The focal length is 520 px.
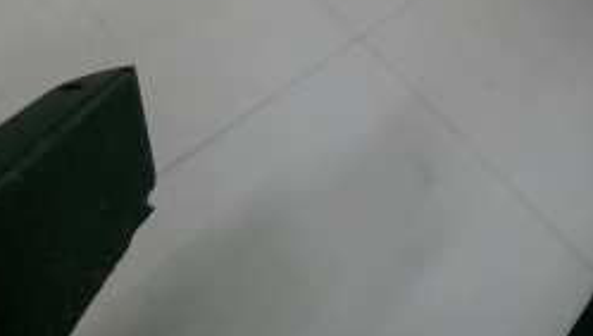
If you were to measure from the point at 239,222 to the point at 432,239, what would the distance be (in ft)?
0.172

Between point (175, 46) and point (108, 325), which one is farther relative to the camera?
point (175, 46)

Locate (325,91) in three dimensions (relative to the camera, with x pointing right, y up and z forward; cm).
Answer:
(0.9, 2.3, 15.7)

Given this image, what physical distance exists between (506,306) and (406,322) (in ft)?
0.097

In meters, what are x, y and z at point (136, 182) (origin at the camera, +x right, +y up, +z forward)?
(-0.023, -0.002, 0.082)

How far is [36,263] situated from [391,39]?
0.435ft

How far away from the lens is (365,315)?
13.1 centimetres

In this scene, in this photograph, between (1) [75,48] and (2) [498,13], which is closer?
(1) [75,48]

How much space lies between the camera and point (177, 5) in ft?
0.529

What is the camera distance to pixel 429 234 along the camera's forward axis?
14.2 cm

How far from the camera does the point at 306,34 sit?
0.538 ft

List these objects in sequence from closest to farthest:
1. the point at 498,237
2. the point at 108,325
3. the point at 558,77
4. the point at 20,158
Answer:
the point at 20,158, the point at 108,325, the point at 498,237, the point at 558,77

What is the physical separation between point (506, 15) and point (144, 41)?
0.127 m

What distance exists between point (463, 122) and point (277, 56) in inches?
2.45

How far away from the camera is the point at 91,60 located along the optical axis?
0.150 m

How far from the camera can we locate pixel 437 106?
16.1 centimetres

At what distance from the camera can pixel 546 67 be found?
0.175m

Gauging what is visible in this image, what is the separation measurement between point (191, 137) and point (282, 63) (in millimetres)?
36

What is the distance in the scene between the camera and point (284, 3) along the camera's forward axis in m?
0.168

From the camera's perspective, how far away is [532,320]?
136mm

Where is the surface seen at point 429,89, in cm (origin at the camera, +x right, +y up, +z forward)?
(4.3, 2.6, 16.3)

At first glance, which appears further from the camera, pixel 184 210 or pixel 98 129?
pixel 184 210

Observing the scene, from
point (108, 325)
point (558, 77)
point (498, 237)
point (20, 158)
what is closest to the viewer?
point (20, 158)
